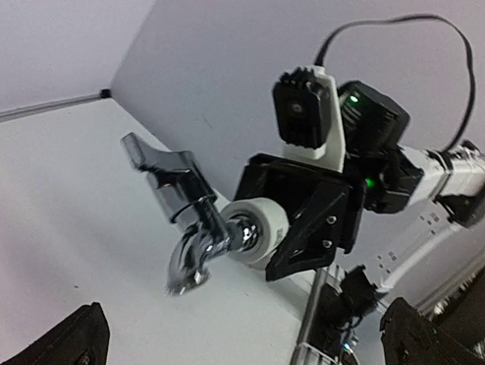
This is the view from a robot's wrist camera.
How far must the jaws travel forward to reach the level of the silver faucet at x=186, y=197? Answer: 7.1 cm
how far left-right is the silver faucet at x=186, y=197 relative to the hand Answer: left by 3.1 cm
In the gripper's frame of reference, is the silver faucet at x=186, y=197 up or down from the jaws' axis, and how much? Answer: up by 0.2 cm
